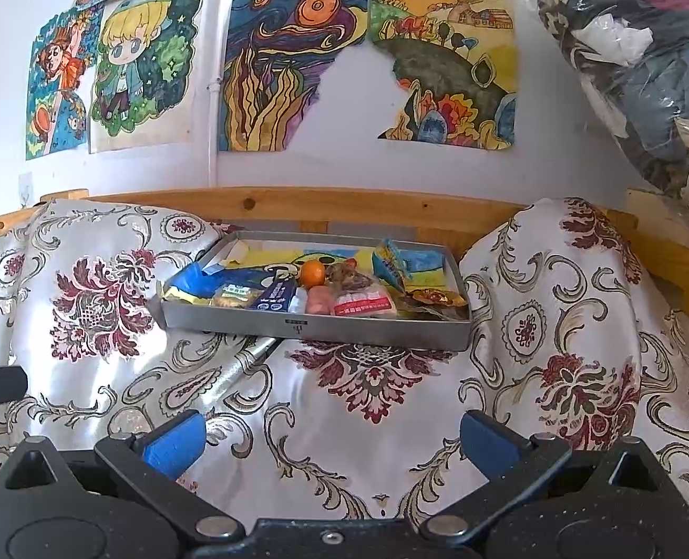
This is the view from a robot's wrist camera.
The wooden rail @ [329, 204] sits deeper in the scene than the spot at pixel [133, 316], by one hundred ninety-five millimetres.
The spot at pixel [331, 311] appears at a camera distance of four hundred twenty-five millimetres.
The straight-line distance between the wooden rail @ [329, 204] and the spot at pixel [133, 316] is three hundred forty-five millimetres.
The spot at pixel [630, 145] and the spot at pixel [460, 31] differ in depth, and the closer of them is the spot at pixel [630, 145].
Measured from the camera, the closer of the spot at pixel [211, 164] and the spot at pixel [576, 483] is the spot at pixel [576, 483].
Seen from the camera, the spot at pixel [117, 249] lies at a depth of four hundred eighty-seven millimetres.
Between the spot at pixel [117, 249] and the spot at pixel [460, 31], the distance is six hundred sixty-four millimetres.
